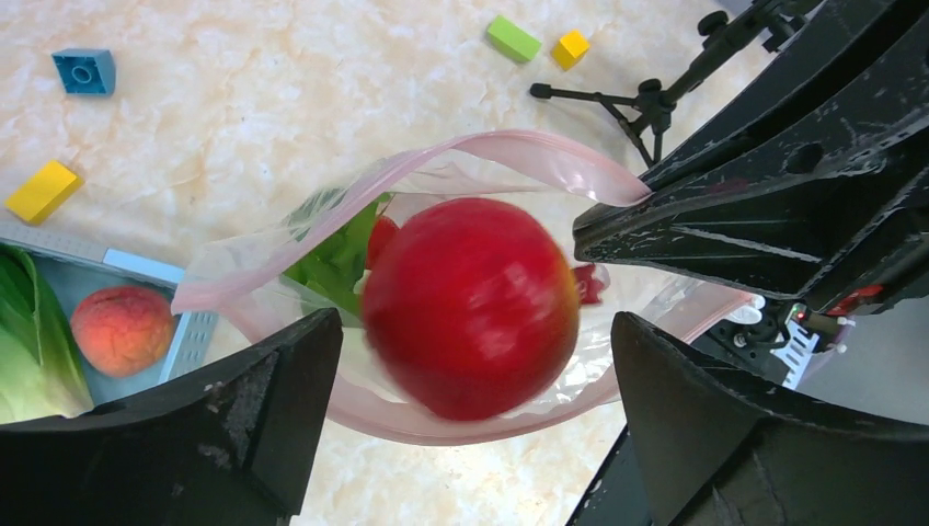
depth at the red fruit at x=469, y=298: 14 centimetres
